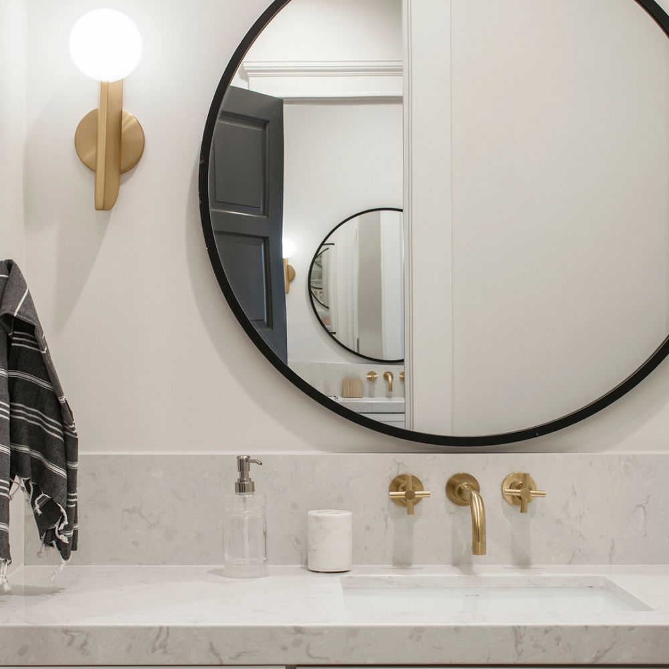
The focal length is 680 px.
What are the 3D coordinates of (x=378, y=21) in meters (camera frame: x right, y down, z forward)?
(0.08, -0.56, 1.21)

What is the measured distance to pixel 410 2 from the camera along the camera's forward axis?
47.7 inches

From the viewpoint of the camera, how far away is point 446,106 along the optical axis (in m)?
1.22

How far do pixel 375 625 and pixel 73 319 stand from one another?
743 mm

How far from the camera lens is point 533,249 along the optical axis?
1217 mm

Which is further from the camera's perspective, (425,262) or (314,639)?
(425,262)

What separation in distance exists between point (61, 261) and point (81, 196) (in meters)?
0.12

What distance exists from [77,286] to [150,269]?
0.13 metres

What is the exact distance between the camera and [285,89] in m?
1.21

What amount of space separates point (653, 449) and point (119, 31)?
46.7 inches

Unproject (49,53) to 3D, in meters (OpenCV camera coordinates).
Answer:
(-0.51, -0.51, 1.22)

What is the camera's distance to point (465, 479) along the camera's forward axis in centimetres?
117

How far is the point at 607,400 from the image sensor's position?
1.21 metres

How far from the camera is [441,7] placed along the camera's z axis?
4.00 feet

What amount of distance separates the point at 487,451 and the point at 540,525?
15 centimetres

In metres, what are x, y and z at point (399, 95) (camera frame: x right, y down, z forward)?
(0.12, -0.42, 1.21)

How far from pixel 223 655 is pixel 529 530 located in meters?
0.59

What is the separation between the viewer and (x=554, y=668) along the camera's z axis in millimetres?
866

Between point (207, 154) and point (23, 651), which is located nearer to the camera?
point (23, 651)

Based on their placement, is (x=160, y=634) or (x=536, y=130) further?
(x=536, y=130)

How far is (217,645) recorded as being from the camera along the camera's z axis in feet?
2.80
